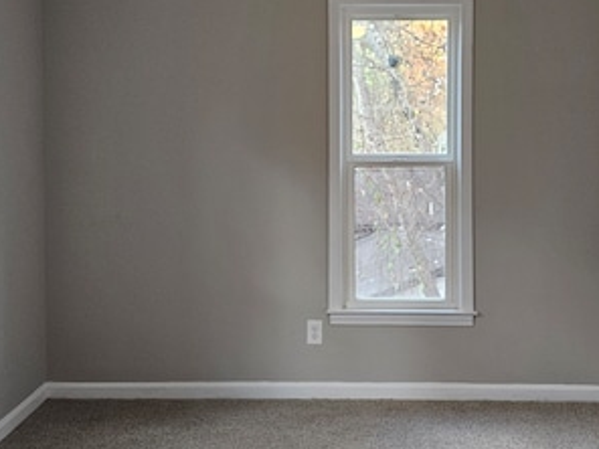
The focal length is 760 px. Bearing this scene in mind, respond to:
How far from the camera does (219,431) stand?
3606 mm

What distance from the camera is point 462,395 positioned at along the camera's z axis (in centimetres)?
396

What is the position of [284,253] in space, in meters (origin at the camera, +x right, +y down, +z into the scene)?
(-0.07, 0.15, 3.96)

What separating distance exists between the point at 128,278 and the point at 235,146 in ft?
2.90

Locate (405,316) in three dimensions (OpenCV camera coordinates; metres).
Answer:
(0.55, 0.47, 3.94)

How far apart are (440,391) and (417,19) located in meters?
1.92

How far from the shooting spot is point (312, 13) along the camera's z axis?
3.81 m

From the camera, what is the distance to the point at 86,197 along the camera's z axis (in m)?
4.00

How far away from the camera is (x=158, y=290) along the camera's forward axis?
4029 millimetres

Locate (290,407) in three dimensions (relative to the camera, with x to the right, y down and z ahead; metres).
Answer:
(-0.04, 0.91, 3.90)

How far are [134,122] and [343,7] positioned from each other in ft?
4.00

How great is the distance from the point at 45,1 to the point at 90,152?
2.63ft

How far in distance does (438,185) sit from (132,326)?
175 centimetres

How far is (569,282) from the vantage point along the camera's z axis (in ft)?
12.7

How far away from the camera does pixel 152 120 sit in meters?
3.93

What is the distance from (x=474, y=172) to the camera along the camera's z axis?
3824mm

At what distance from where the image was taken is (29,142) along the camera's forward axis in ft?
12.5

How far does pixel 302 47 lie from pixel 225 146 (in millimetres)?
641
